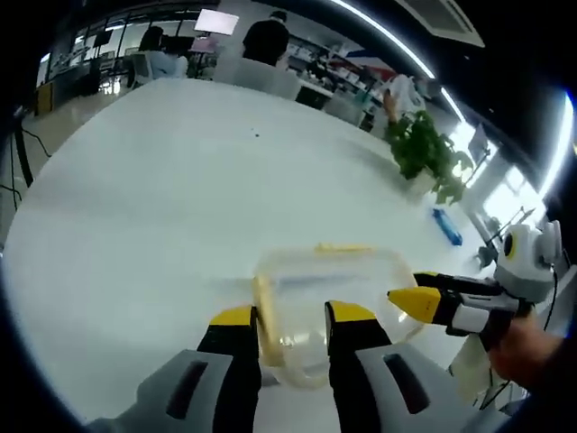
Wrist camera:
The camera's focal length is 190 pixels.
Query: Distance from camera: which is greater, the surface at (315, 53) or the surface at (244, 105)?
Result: The surface at (315, 53)
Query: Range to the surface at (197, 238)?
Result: 7.9 inches
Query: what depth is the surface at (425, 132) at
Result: 19.4 inches
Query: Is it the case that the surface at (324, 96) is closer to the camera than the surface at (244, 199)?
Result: Nope
